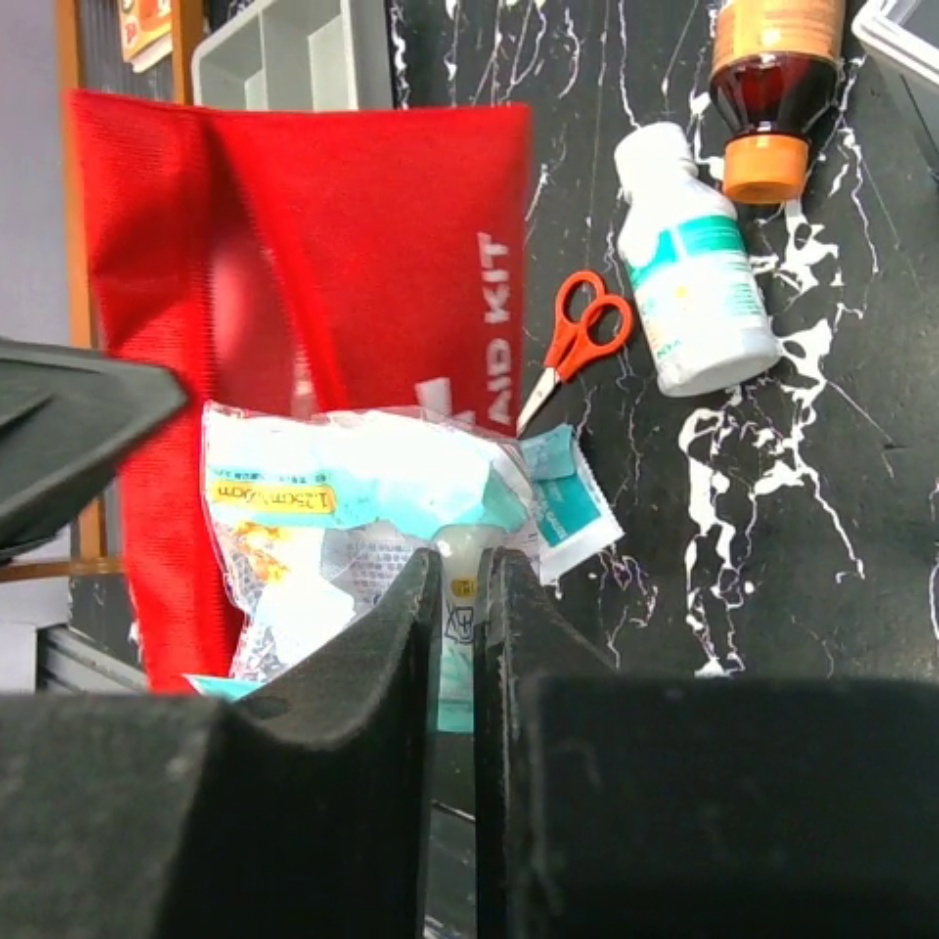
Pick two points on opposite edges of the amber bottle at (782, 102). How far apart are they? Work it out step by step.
Real size ~ 3.9 cm
Opposite edges: (715, 102), (830, 102)
Apparent size = 830 - 715 = 115 px
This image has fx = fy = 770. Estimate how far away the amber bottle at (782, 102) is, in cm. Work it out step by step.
Distance from the camera = focal length * real size / apparent size = 770 * 3.9 / 115 = 26.1 cm
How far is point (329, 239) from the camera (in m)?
0.197
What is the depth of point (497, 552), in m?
0.138
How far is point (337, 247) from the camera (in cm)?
19.7
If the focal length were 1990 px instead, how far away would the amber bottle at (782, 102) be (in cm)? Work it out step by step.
Distance from the camera = focal length * real size / apparent size = 1990 * 3.9 / 115 = 67.5 cm
